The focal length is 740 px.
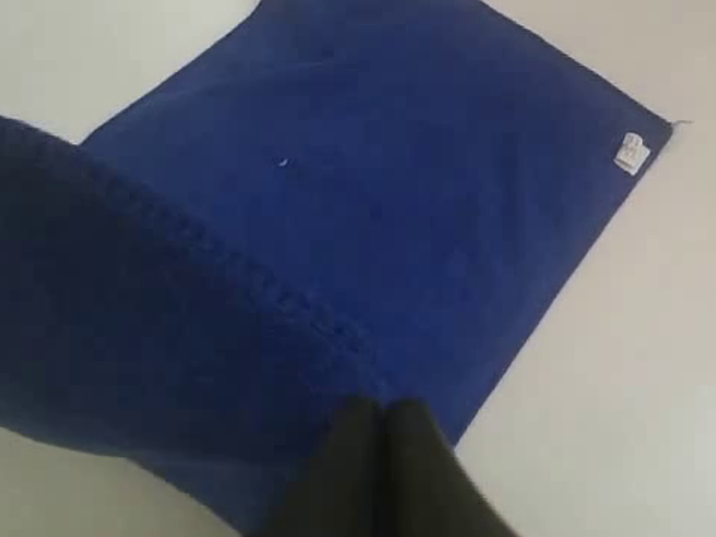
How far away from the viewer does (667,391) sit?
448mm

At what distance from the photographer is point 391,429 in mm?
103

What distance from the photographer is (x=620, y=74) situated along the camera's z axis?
0.542 metres

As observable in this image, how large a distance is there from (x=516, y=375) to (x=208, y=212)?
21.0 cm

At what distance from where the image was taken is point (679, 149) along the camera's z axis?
0.522m

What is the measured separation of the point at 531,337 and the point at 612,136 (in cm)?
16.4

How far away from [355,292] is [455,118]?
0.145 meters

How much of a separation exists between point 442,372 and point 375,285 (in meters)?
0.065

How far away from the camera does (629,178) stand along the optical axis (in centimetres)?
50.4

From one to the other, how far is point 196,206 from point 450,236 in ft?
0.514

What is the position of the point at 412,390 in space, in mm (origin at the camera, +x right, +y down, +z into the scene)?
(31, 70, 424)

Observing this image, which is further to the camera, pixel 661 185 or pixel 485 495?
pixel 661 185

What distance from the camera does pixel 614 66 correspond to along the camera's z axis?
54.4 cm

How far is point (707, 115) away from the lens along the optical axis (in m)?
0.537

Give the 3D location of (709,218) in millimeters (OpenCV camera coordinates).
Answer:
(240, -34, 502)

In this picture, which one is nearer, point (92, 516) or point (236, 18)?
point (92, 516)

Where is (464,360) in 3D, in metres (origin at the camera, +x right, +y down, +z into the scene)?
(0.062, 0.054, 0.434)

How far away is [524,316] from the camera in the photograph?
17.79 inches

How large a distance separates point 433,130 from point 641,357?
19.6 centimetres

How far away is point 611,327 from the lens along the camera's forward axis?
0.460 meters
